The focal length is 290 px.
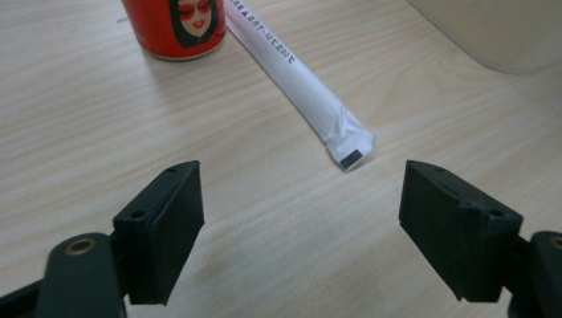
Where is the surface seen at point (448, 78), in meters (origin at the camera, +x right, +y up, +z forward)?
(0.109, 0.052, 0.185)

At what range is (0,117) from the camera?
0.489 ft

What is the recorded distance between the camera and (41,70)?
16.7cm

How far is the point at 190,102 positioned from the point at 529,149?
0.192m

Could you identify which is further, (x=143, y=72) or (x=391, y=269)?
(x=143, y=72)

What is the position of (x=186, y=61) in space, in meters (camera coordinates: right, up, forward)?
(-0.059, 0.061, 0.178)

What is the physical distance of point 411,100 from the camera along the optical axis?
0.173 meters

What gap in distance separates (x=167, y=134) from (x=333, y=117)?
0.087 meters

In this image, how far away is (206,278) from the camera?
0.115 m

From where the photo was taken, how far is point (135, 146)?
0.475 feet

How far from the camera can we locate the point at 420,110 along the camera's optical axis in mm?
169

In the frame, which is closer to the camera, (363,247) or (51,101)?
(363,247)

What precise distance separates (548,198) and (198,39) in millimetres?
204

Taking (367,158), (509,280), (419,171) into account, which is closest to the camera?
(509,280)

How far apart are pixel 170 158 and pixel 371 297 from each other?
11.1 centimetres

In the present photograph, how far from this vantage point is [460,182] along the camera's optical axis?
0.079 metres

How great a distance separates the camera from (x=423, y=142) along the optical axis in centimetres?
15.7
